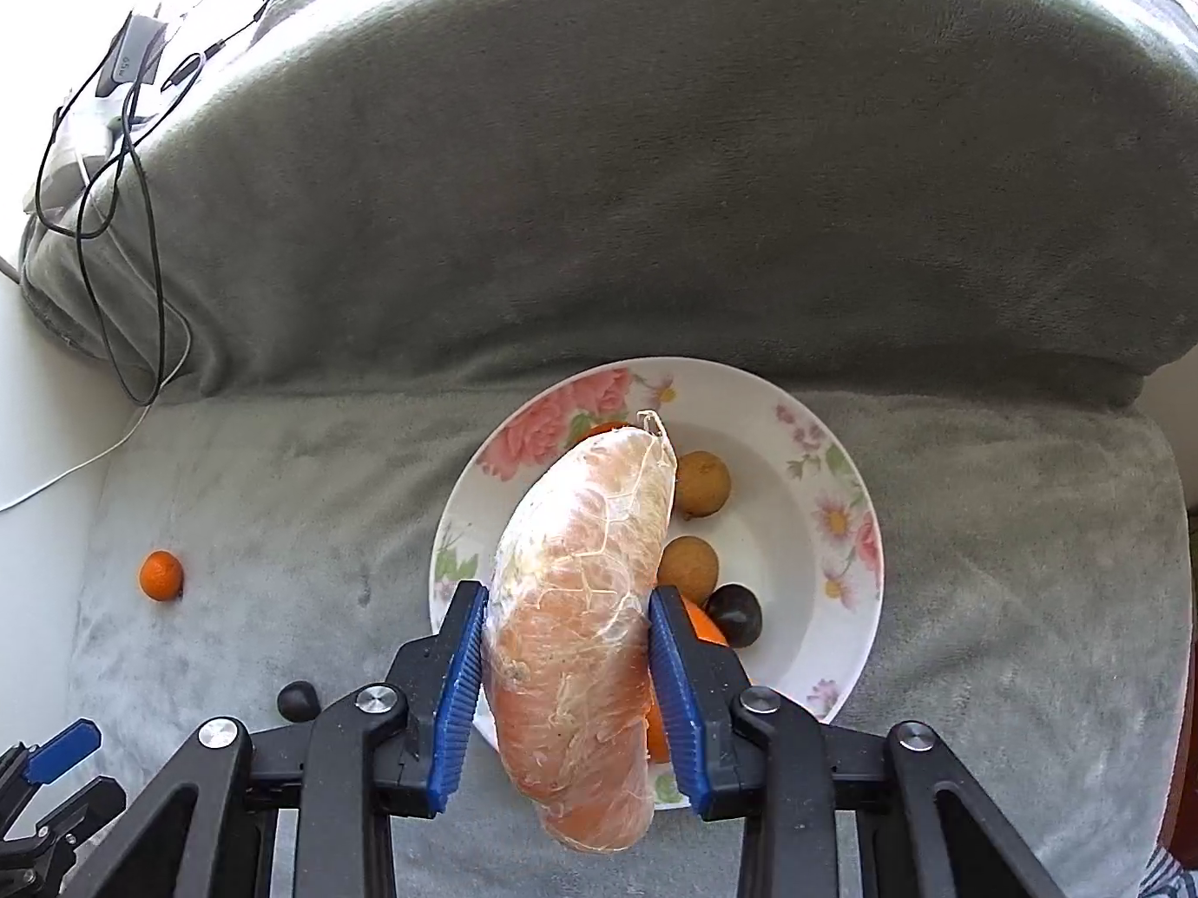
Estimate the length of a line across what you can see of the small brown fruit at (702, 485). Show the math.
Physical size ≈ 2.6 cm
Endpoints: (702, 451), (702, 516)
Size in the image = 516 - 451 = 65 px
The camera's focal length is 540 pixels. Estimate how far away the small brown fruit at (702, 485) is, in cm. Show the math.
Distance = focal length × physical size / size in the image = 540 × 2.6 / 65 = 21.6 cm
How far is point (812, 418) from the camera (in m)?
0.194
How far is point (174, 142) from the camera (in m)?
0.164
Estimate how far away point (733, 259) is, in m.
0.195
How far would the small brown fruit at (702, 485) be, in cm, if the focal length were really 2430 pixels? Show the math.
Distance = focal length × physical size / size in the image = 2430 × 2.6 / 65 = 97.2 cm
